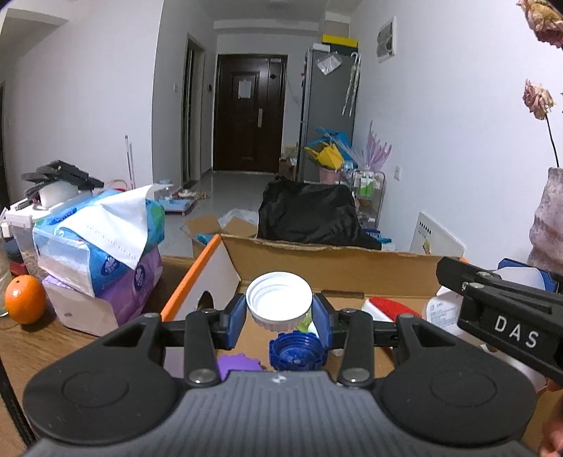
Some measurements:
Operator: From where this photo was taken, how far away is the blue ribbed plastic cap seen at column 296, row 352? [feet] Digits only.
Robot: 0.7
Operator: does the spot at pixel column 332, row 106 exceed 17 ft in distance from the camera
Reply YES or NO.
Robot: NO
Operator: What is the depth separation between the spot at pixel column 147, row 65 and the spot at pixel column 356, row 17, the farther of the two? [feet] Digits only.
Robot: 1.2
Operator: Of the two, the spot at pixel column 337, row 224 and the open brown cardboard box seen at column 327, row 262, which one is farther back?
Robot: spot at pixel column 337, row 224
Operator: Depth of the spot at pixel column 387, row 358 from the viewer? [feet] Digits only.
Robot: 0.7
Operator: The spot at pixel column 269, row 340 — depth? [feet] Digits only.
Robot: 0.8
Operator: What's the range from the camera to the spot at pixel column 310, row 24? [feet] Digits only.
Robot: 10.3
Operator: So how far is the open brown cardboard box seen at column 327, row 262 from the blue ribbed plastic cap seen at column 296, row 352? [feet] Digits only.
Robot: 0.4
